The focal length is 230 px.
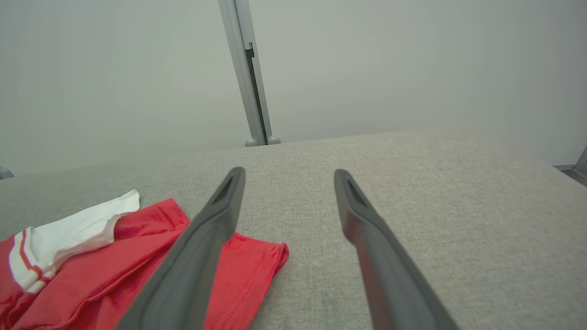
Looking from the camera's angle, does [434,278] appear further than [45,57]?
No

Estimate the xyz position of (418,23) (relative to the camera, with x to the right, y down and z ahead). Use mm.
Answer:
(295, -324, 507)

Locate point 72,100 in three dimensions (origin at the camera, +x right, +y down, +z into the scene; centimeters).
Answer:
(-63.1, -18.1, 62.2)

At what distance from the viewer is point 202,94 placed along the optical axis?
2.003 feet

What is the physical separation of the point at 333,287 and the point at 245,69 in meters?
0.554

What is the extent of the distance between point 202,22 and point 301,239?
55.5cm

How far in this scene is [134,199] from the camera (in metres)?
0.272

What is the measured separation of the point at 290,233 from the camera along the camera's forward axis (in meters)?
0.208

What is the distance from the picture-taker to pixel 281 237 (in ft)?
0.675

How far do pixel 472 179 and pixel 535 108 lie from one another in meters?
0.631

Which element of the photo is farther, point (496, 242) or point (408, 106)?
point (408, 106)

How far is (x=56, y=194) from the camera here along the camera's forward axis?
0.324 m

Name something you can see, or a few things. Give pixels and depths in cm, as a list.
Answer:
- garment (115,266): 15.7 cm

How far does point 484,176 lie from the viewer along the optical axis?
24.4 cm

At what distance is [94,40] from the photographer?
0.539 m

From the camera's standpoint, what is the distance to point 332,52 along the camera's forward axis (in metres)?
0.547

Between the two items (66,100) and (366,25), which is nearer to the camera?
(366,25)

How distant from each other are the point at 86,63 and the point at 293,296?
0.768m
